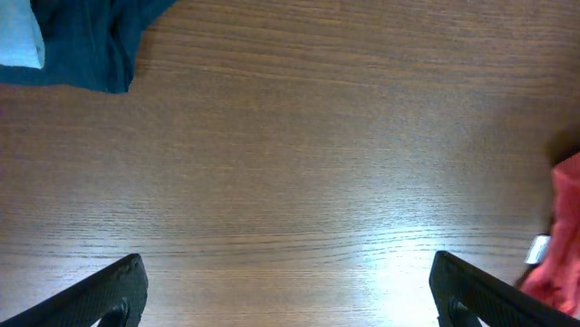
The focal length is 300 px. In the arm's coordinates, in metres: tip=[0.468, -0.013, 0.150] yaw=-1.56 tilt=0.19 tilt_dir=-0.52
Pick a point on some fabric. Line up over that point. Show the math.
Fabric: at (21, 36)
Where the gripper would land: (272, 149)
Offset right in the picture ≈ -0.126 m
Offset up in the picture ≈ 0.077 m
Picture right, in the arm's axes = (cos(yaw), sin(yaw)) = (cos(-1.56), sin(-1.56)) = (0.011, -1.000)
Picture up, in the arm's axes = (-sin(yaw), cos(yaw)) = (1.000, 0.011)
Move = offset right × picture right + offset up × picture up = -0.126 × (0.011, -1.000) + 0.077 × (1.000, 0.011) = (0.076, 0.127) m
New position = tip + move = (0.468, -0.013) + (0.076, 0.127) = (0.544, 0.114) m
Length of the move = √(0.076² + 0.127²) = 0.148 m
Lined up already (within 0.02 m)? 0.148 ≥ 0.02, so no
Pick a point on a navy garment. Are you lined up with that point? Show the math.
Navy garment: at (91, 28)
Where the gripper would land: (272, 149)
Offset right in the picture ≈ -0.107 m
Offset up in the picture ≈ 0.085 m
Picture right, in the arm's axes = (cos(yaw), sin(yaw)) = (cos(-1.56), sin(-1.56)) = (0.011, -1.000)
Picture up, in the arm's axes = (-sin(yaw), cos(yaw)) = (1.000, 0.011)
Move = offset right × picture right + offset up × picture up = -0.107 × (0.011, -1.000) + 0.085 × (1.000, 0.011) = (0.084, 0.108) m
New position = tip + move = (0.468, -0.013) + (0.084, 0.108) = (0.552, 0.095) m
Length of the move = √(0.084² + 0.108²) = 0.137 m
Lined up (within 0.02 m)? 0.137 ≥ 0.02, so no
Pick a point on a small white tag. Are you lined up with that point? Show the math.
Small white tag: at (536, 253)
Where the gripper would land: (272, 149)
Offset right in the picture ≈ 0.281 m
Offset up in the picture ≈ -0.119 m
Picture right, in the arm's axes = (cos(yaw), sin(yaw)) = (cos(-1.56), sin(-1.56)) = (0.011, -1.000)
Picture up, in the arm's axes = (-sin(yaw), cos(yaw)) = (1.000, 0.011)
Move = offset right × picture right + offset up × picture up = 0.281 × (0.011, -1.000) + (-0.119) × (1.000, 0.011) = (-0.116, -0.282) m
New position = tip + move = (0.468, -0.013) + (-0.116, -0.282) = (0.352, -0.295) m
Length of the move = √((-0.116)² + (-0.282)²) = 0.305 m
Lined up (within 0.02 m)? 0.305 ≥ 0.02, so no
